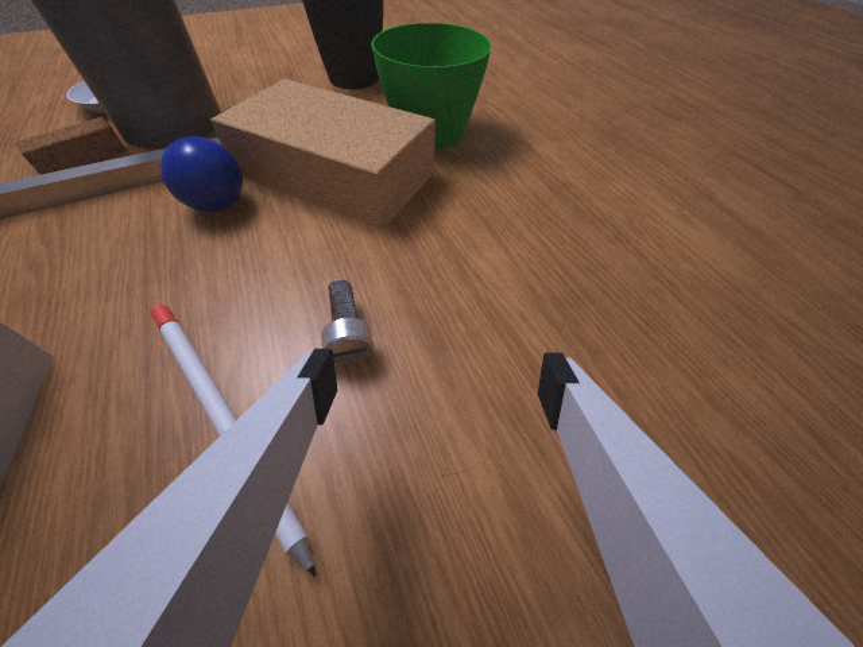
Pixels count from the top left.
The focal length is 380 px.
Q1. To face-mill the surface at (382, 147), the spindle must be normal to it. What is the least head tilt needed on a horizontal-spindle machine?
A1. about 90°

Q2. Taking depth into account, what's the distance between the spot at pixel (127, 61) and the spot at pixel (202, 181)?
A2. about 114mm

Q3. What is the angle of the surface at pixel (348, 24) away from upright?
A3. about 8°

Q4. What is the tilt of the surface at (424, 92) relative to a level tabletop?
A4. about 79°

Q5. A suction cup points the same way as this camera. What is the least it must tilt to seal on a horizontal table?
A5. about 36°

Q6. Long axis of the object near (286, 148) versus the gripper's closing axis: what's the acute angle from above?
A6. about 26°

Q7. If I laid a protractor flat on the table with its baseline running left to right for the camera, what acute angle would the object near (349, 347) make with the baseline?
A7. about 76°

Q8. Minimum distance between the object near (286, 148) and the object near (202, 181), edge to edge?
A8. about 9mm

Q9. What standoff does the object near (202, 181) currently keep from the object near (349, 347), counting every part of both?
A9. about 99mm

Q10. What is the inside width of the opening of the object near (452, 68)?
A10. about 79mm

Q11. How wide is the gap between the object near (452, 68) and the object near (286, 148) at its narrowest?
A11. about 13mm

